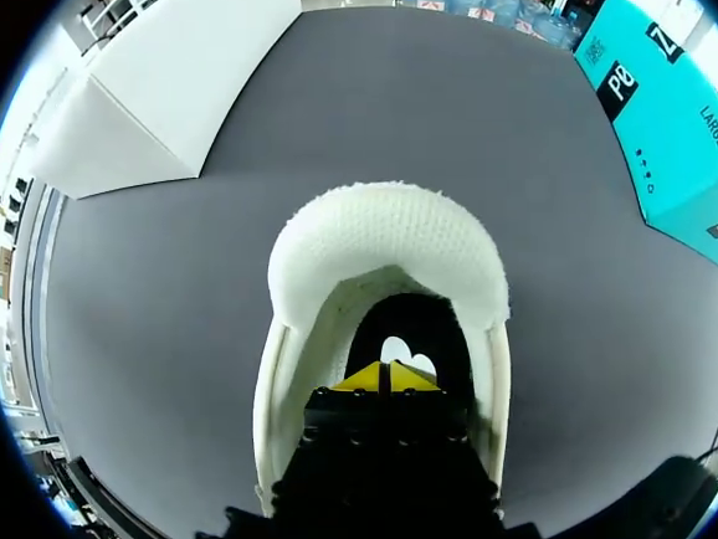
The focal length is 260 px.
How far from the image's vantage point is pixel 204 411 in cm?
14.4

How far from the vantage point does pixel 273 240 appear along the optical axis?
160 mm

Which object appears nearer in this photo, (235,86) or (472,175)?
(472,175)

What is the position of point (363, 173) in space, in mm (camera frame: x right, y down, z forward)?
(2, -63, 163)

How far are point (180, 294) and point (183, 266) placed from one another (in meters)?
0.021

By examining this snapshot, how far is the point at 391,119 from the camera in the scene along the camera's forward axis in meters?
0.170

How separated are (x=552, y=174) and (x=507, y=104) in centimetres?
7.5

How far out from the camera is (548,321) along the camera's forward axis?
0.432 feet

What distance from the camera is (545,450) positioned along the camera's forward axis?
11.3cm

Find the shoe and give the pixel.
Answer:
(386, 241)

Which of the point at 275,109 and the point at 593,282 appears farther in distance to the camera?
the point at 275,109

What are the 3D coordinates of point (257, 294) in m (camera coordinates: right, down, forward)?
(-0.064, 0.016, 0.155)

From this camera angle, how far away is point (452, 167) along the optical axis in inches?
6.21

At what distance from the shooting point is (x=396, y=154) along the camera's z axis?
163 mm

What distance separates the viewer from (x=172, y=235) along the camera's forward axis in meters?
0.173

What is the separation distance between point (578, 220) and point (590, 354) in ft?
0.329

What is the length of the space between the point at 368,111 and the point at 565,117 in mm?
192

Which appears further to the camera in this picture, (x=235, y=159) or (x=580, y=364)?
(x=235, y=159)
